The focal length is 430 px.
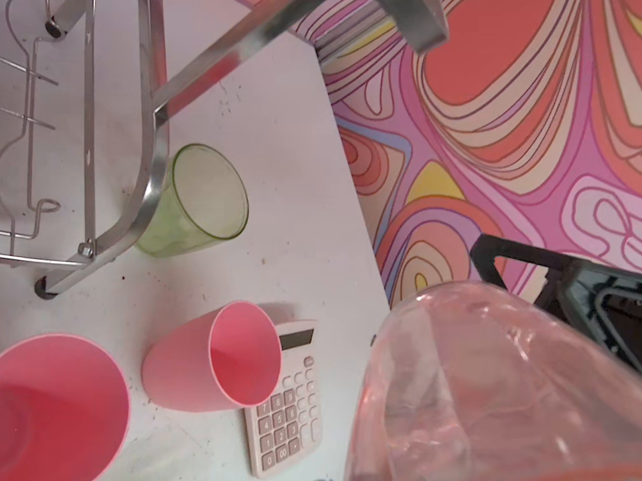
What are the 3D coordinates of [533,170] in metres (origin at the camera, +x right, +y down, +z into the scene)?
(0.357, -0.108, 0.708)

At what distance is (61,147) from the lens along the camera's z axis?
1.252 feet

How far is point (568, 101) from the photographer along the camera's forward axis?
68.0cm

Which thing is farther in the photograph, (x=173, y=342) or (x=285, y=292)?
(x=285, y=292)

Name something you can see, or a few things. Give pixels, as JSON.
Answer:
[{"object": "clear cup", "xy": [552, 473]}, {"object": "back green cup", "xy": [197, 201]}]

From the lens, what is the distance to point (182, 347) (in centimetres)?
33.7

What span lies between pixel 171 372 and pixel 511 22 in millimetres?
731

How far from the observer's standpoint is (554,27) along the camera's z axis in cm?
69.1

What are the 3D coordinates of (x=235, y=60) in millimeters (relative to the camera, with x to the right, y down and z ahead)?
(-46, -92, 246)

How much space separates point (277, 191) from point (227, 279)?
0.175m

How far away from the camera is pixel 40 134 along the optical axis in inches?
14.58

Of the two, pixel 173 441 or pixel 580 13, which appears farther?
pixel 580 13

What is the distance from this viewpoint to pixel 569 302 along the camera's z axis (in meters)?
0.161

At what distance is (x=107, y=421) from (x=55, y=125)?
0.250 metres

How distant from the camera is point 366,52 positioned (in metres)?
0.880

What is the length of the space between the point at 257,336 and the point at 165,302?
0.343 feet

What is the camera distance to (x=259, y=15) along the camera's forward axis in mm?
227

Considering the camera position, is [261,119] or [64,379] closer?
[64,379]
